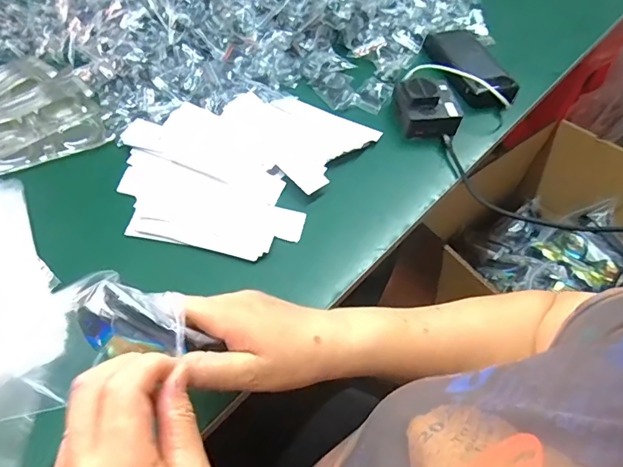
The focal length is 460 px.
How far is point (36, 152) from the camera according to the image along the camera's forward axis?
54.3 centimetres

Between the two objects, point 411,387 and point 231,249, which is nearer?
point 411,387

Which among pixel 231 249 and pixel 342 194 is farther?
pixel 342 194

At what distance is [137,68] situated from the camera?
610 millimetres

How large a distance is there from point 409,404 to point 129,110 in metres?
0.499

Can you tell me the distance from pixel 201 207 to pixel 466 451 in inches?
14.18

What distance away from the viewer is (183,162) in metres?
0.531

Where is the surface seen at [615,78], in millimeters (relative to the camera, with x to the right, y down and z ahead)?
(849, -434, 1303)

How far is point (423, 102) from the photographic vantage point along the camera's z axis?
59.4 centimetres

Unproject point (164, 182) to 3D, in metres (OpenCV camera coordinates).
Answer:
(-0.167, -0.057, 0.515)

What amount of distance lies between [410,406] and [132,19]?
61.1cm

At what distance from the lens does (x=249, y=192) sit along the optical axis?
0.515 metres

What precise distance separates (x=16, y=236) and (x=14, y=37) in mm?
381

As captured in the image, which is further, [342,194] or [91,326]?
[342,194]

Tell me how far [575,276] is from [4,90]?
3.053 feet

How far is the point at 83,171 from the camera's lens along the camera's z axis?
0.528 metres

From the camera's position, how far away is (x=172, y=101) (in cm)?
59.0

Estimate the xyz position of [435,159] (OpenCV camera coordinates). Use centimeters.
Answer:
(15.7, -9.4, 58.6)

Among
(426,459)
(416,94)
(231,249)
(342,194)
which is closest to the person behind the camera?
(426,459)

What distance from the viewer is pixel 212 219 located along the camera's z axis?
489 millimetres

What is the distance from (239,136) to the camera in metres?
0.547

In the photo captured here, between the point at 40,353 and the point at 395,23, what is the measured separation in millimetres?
654

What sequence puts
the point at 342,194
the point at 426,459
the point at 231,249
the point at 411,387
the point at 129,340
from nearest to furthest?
the point at 426,459
the point at 129,340
the point at 411,387
the point at 231,249
the point at 342,194
